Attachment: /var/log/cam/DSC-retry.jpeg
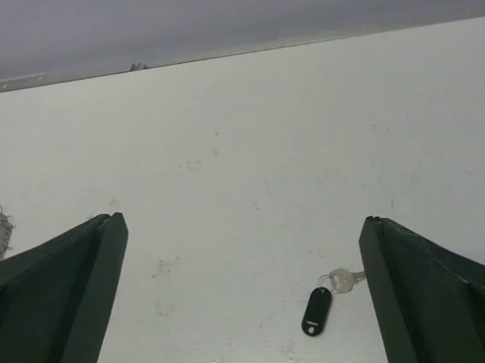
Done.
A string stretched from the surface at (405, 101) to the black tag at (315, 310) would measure 0.280 m.
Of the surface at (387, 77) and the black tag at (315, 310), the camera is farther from the surface at (387, 77).
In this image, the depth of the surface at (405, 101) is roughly 0.523 m.
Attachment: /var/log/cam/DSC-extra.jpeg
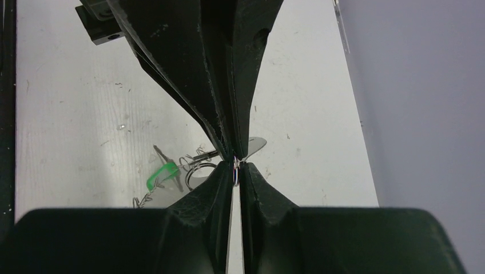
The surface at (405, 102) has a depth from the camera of 0.616 m.
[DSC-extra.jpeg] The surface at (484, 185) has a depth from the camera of 0.497 m.
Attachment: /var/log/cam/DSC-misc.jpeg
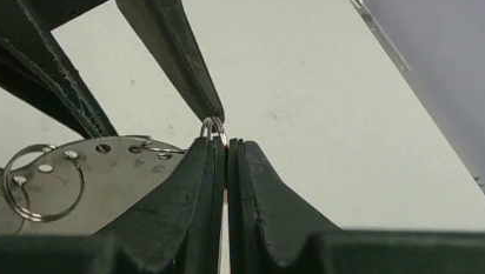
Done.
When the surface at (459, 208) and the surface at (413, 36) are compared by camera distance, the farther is the surface at (413, 36).
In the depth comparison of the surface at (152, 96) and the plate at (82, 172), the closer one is the plate at (82, 172).
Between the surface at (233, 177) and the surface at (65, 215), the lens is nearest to the surface at (233, 177).
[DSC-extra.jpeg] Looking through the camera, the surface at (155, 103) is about 0.367 m away.
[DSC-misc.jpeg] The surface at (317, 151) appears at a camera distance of 0.636 m.
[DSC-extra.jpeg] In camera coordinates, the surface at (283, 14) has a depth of 0.586 m.
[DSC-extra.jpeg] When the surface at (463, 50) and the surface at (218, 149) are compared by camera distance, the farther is the surface at (463, 50).
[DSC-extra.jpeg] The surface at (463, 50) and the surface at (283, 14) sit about 0.389 m from each other.
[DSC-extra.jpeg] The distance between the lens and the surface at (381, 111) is 0.668 m.
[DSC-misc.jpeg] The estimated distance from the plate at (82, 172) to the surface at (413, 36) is 0.801 m.
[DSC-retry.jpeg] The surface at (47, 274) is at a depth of 0.095 m.
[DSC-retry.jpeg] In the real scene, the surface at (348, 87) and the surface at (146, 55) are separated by 0.388 m, point to point.
